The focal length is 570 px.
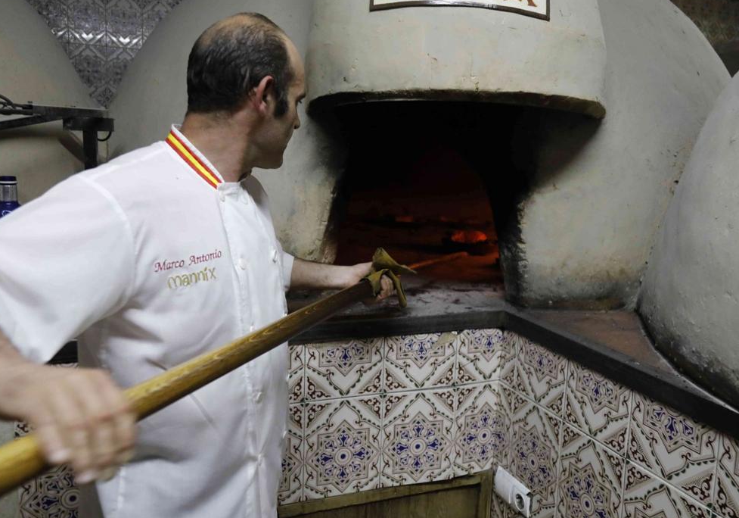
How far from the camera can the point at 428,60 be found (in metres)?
1.53

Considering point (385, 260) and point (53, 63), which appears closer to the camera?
point (385, 260)

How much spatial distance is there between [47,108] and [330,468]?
154 cm

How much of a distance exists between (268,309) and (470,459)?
1254mm

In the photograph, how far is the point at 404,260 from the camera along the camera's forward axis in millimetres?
2871

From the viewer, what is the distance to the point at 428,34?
1521mm

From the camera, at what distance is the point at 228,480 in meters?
1.17

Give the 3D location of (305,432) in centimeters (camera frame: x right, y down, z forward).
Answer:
(-21, 55, 185)

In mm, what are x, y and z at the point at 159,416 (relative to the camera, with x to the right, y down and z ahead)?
(-386, 288, 1053)

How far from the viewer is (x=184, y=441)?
1.08 meters

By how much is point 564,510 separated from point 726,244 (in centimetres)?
95

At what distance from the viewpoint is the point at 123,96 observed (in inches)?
93.4

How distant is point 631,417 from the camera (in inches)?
60.0

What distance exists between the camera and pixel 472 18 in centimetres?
151

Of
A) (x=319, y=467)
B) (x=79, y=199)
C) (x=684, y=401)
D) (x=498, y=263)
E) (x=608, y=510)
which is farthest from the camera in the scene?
(x=498, y=263)

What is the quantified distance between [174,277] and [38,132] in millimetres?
1508

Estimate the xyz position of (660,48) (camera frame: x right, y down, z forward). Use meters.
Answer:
(1.09, -0.79, 2.14)

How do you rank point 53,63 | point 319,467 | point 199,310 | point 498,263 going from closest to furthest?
point 199,310 → point 319,467 → point 53,63 → point 498,263

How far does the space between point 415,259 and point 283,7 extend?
1.36 m

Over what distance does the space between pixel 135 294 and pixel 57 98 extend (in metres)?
1.66

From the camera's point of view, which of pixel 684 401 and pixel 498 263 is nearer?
pixel 684 401

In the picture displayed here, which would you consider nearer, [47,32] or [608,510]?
[608,510]

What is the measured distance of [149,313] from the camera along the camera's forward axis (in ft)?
3.30
